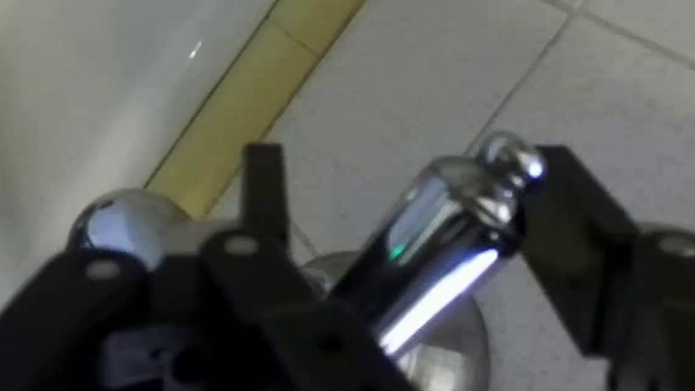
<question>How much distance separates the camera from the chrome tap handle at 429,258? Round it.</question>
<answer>About 15 centimetres</answer>
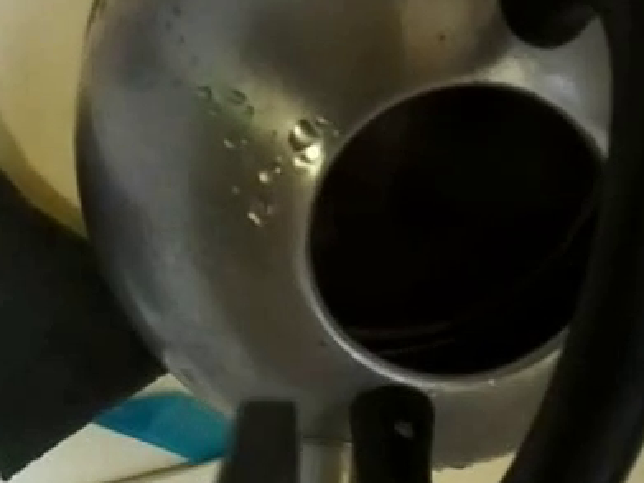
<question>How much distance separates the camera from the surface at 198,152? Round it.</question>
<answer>About 29 centimetres</answer>
